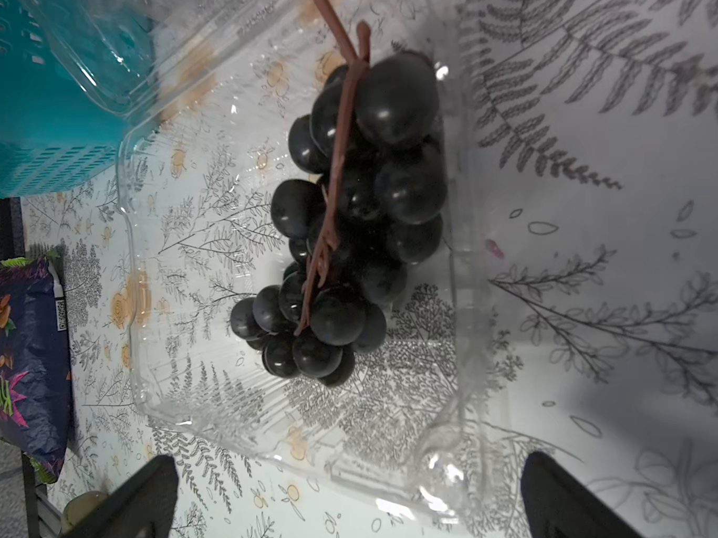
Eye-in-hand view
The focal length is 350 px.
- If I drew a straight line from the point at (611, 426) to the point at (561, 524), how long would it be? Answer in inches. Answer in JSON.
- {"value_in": 1.6}
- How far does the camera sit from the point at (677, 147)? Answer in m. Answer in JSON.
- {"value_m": 0.099}
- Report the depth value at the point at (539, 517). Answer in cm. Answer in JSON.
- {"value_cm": 9.4}
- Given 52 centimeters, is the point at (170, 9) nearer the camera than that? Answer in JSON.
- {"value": true}
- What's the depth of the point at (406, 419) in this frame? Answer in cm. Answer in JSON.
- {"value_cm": 14.9}
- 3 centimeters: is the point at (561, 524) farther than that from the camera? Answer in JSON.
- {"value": true}
